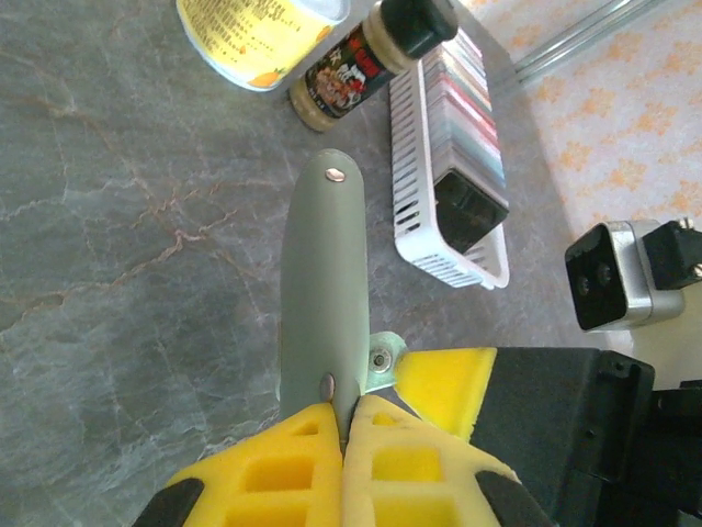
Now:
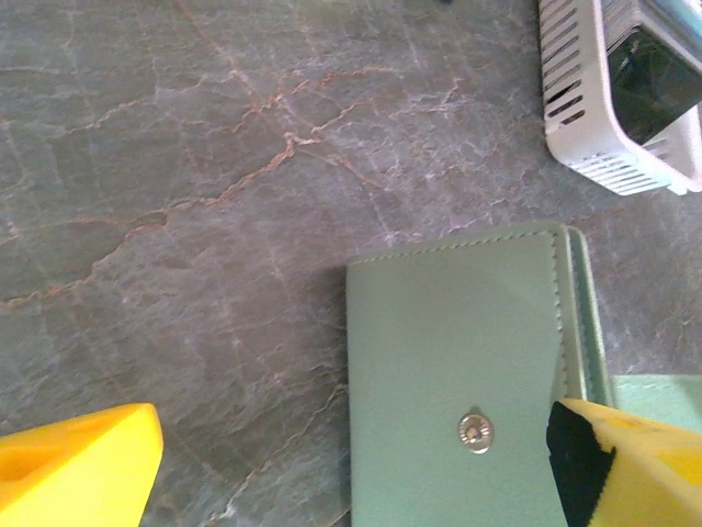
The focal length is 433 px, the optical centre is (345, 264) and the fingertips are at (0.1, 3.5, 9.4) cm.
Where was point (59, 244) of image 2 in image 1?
out of view
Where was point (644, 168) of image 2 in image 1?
[462, 269]
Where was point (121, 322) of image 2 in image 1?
[9, 390]
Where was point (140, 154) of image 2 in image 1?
[44, 244]
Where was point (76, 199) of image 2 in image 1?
out of view
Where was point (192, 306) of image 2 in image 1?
[79, 376]
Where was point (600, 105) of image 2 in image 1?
[429, 222]
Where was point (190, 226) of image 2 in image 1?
[84, 306]
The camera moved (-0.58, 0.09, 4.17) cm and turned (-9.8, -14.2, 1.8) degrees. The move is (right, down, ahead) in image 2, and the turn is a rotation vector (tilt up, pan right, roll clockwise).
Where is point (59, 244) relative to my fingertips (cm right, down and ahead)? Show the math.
In image 1: out of view, so can't triangulate
Estimated depth ≈ 11.4 cm
Right of the camera = (x - centre x) × depth / focal length = (59 - 345) × 11.4 / 433 = -7.5 cm
Down from the camera = (y - centre y) × depth / focal length = (244 - 264) × 11.4 / 433 = -0.5 cm
Offset = (right, down, depth) - fingertips = (-7.5, -0.5, 11.4) - (0.1, 3.5, 9.4) = (-7.6, -4.0, 2.0) cm
Between the fingers? no
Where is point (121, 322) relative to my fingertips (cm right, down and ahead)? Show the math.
In image 1: (9, 390)
Lens distortion: small
With the camera's turn undone = (9, 390) rotated by (9.8, 14.2, -1.8) degrees = (165, 308)
Parallax in x = 165 - 121 = 44 px
Pixels from centre = 165 - 345 = -180 px
Depth = (focal length × move right - pixels from centre × move ahead) / parallax = (433 × (-0.58) - (-180) × 4.17) / 44 = (-251.14 - (-750.6)) / 44 = 499.46 / 44 = 11.4 cm
Right of the camera = (x - centre x) × depth / focal length = (121 - 345) × 11.4 / 433 = -5.9 cm
Down from the camera = (y - centre y) × depth / focal length = (322 - 264) × 11.4 / 433 = 1.5 cm
Offset = (right, down, depth) - fingertips = (-5.9, 1.5, 11.4) - (0.1, 3.5, 9.4) = (-6.0, -2.0, 2.0) cm
Between the fingers? no
